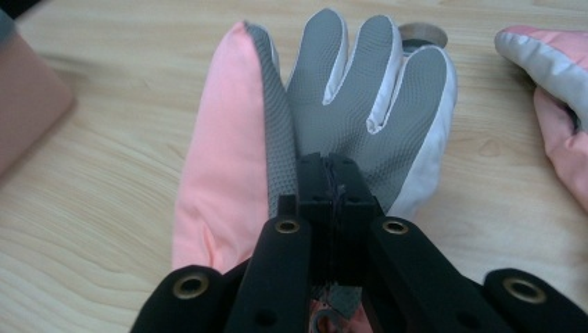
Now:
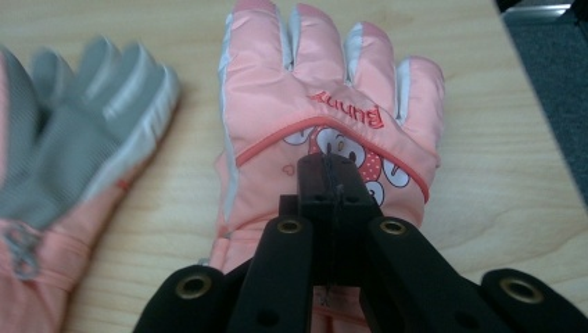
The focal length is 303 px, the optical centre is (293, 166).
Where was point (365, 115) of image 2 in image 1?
moved
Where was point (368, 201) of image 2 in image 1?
on the gripper
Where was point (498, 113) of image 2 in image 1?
out of view
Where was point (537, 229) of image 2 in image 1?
out of view
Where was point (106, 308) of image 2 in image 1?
out of view
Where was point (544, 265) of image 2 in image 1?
out of view
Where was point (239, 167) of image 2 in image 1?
moved
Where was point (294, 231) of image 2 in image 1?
on the gripper
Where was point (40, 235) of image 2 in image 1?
out of view
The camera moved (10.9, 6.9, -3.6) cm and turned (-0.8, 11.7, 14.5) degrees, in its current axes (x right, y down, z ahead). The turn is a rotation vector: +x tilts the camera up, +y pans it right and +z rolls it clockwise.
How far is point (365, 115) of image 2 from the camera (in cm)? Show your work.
In image 1: it moved, so can't triangulate
Depth by eye: about 12.3 cm
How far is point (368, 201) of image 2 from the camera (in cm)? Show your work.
In image 1: it moves with the camera, so can't triangulate
Depth by eye: about 7.8 cm
